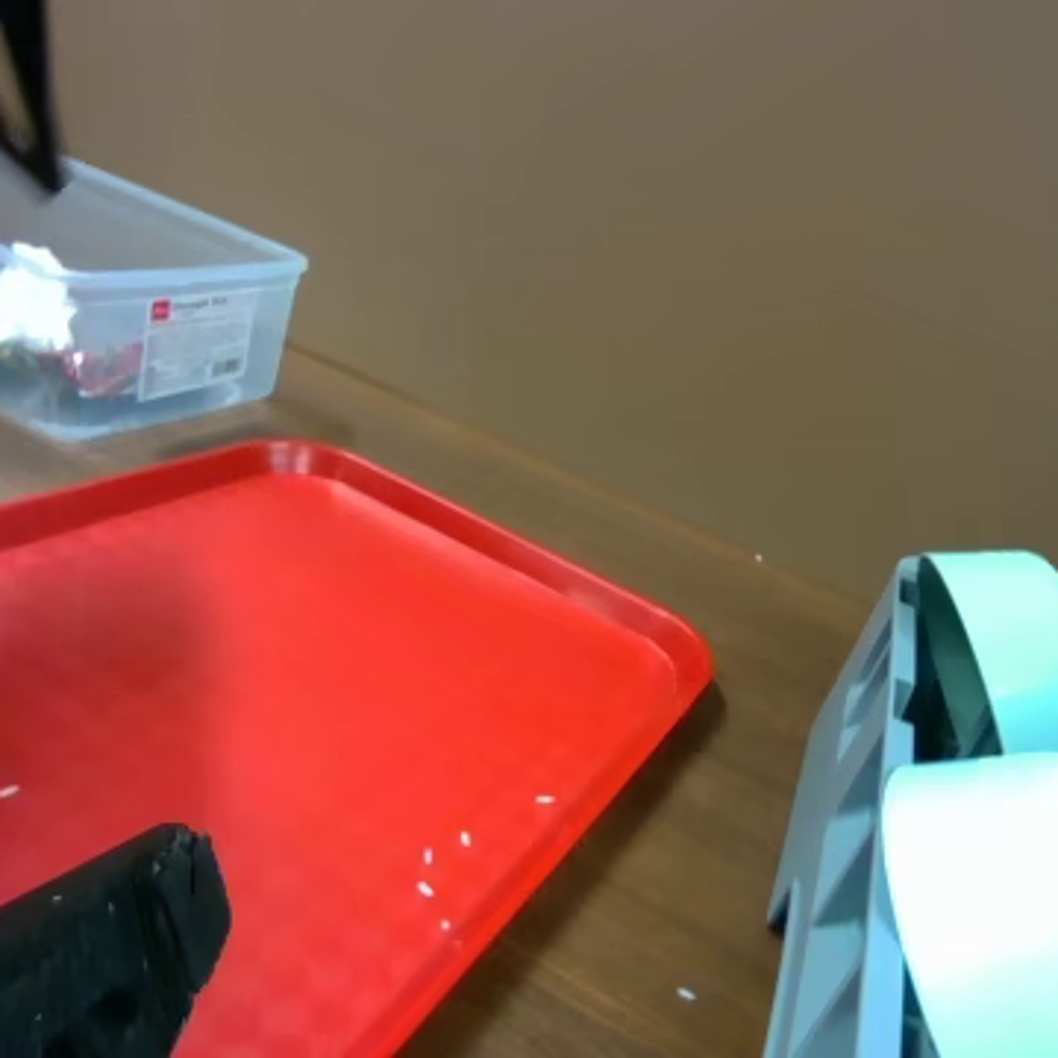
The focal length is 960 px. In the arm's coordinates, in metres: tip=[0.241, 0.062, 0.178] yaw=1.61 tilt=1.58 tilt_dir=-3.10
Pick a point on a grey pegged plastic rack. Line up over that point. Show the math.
Grey pegged plastic rack: pixel (844, 1003)
Going straight down, the gripper lands: below the picture
Offset right in the picture ~ 0.077 m
Offset up in the picture ~ 0.085 m
Picture right, in the arm's axes = (cos(yaw), sin(yaw)) = (cos(1.61), sin(1.61)) = (-0.039, 0.999)
Picture up, in the arm's axes = (-sin(yaw), cos(yaw)) = (-0.999, -0.039)
Move = offset right * picture right + offset up * picture up = 0.077 * (-0.039, 0.999) + 0.085 * (-0.999, -0.039) = (-0.088, 0.074) m
Goal = tip + move = (0.241, 0.062) + (-0.088, 0.074) = (0.153, 0.136) m
Distance to move = sqrt((-0.088)**2 + 0.074**2) = 0.115 m
Lined up before moving (within 0.02 m)? 0.115 >= 0.02, so no
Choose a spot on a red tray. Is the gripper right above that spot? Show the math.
Red tray: pixel (233, 645)
Going straight down, the gripper lands: below the picture
Offset right in the picture ~ -0.133 m
Offset up in the picture ~ 0.274 m
Picture right, in the arm's axes = (cos(yaw), sin(yaw)) = (cos(1.61), sin(1.61)) = (-0.039, 0.999)
Picture up, in the arm's axes = (-sin(yaw), cos(yaw)) = (-0.999, -0.039)
Move = offset right * picture right + offset up * picture up = -0.133 * (-0.039, 0.999) + 0.274 * (-0.999, -0.039) = (-0.269, -0.144) m
Goal = tip + move = (0.241, 0.062) + (-0.269, -0.144) = (-0.028, -0.082) m
Distance to move = sqrt((-0.269)**2 + (-0.144)**2) = 0.305 m
Lined up (within 0.02 m)? 0.305 >= 0.02, so no
